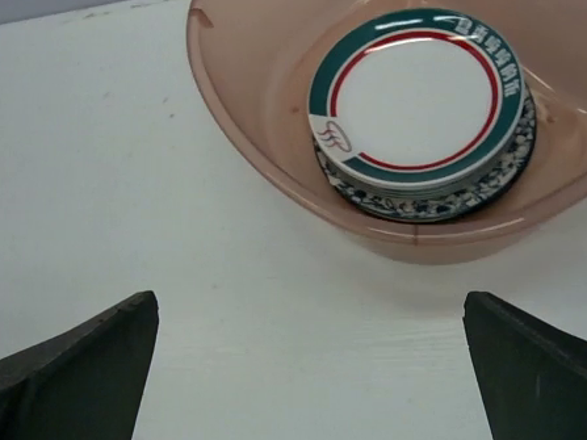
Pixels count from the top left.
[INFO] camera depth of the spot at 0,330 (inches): 23.0
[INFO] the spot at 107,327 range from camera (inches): 4.5
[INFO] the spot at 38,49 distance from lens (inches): 29.2
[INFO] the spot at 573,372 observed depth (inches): 3.3
